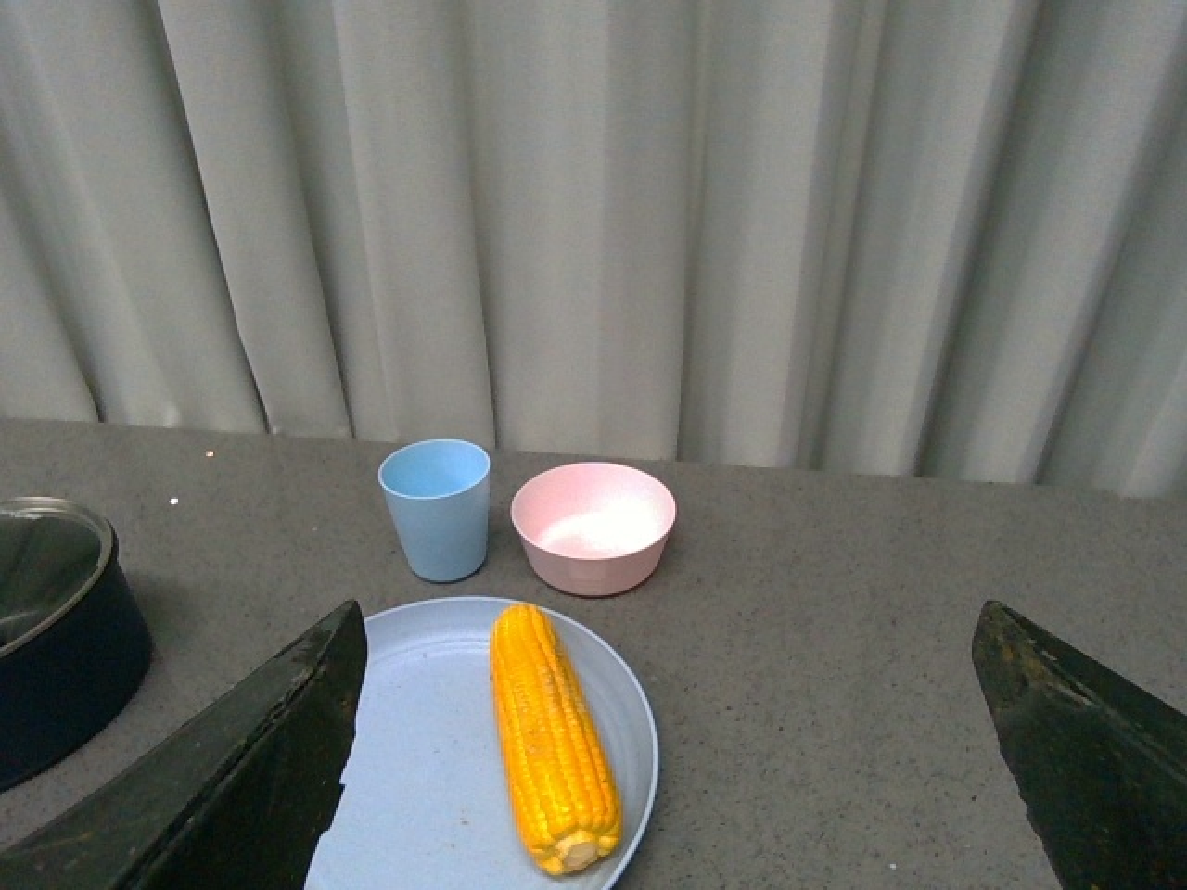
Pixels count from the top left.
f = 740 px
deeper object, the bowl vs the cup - The bowl
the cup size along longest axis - 4.1 inches
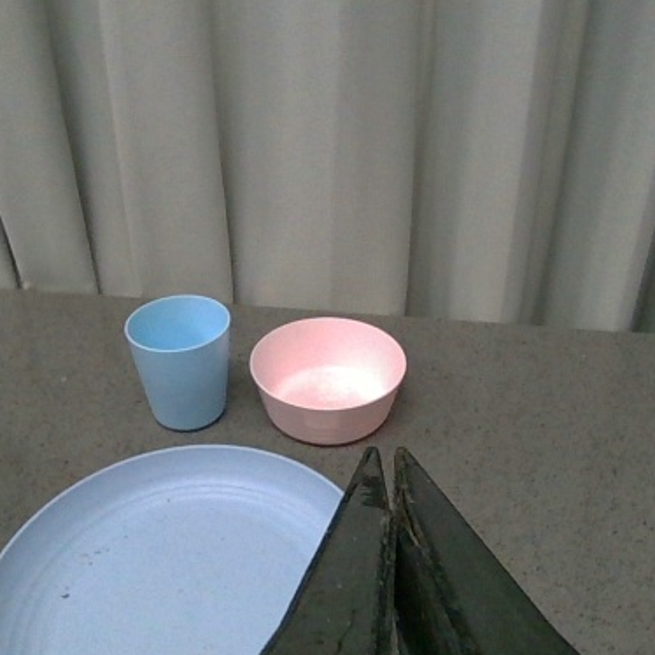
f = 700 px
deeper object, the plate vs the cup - The cup
